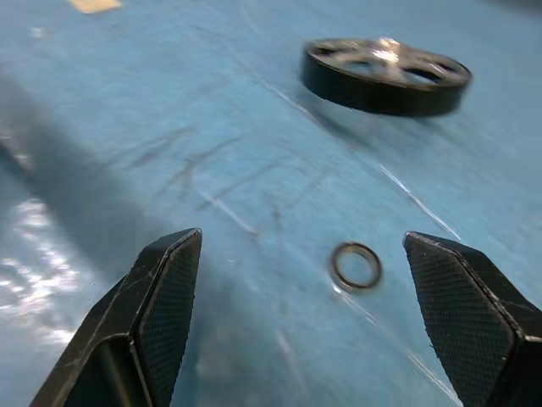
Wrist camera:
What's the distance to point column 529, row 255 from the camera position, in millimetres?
about 138 millimetres
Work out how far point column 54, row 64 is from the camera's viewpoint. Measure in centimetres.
about 17.7 centimetres
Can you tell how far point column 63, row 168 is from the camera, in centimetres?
about 13.8 centimetres
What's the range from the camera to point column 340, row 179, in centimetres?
about 15.2 centimetres
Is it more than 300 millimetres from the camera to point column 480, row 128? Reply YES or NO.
NO
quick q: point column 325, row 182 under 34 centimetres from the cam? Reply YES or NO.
YES
